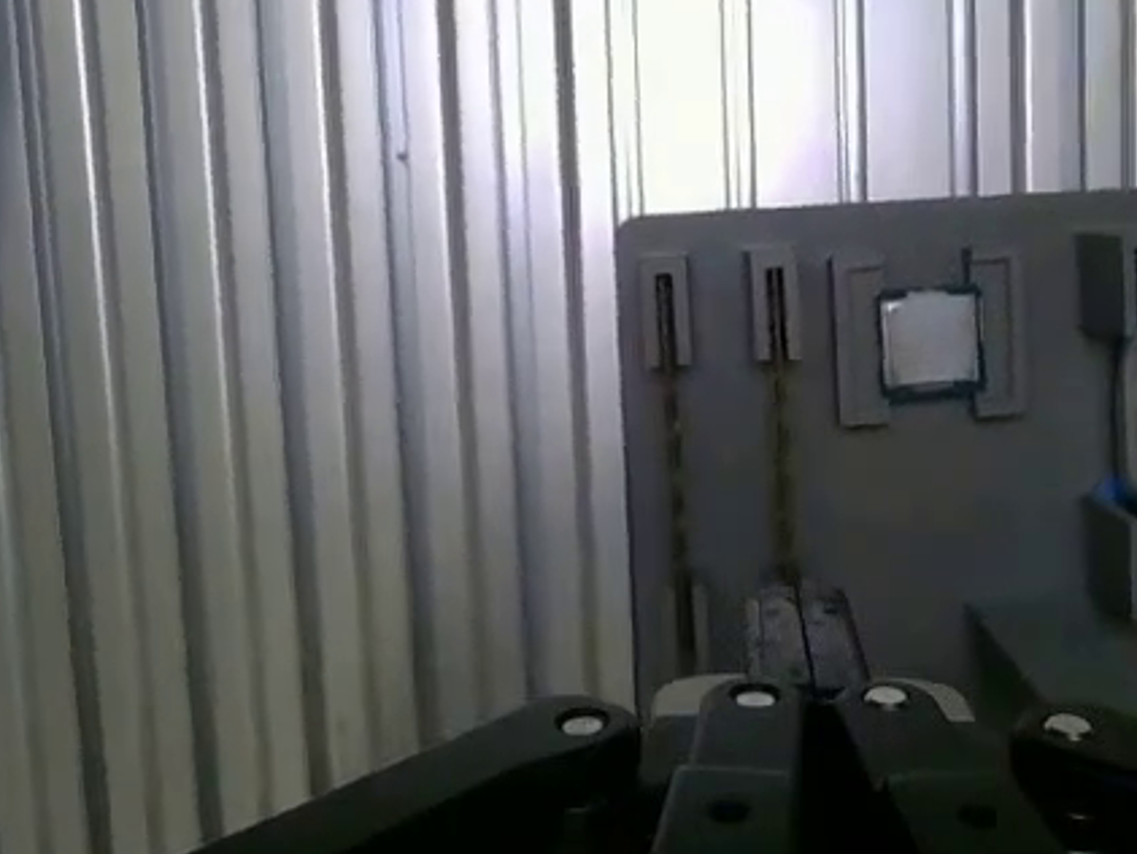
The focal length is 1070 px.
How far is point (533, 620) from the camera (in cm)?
38.1
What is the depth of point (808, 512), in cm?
37.3
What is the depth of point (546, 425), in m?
0.374
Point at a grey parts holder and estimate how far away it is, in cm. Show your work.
Pixel: (868, 385)
Edges: (625, 426), (1111, 452)
Size in pixels = sqrt((1111 - 625)^2 + (452 - 426)^2) = 487 px
Physical size: about 17.1 cm
Distance from the camera = focal length * physical size / size in pixels = 1070 * 17.1 / 487 = 37.6 cm
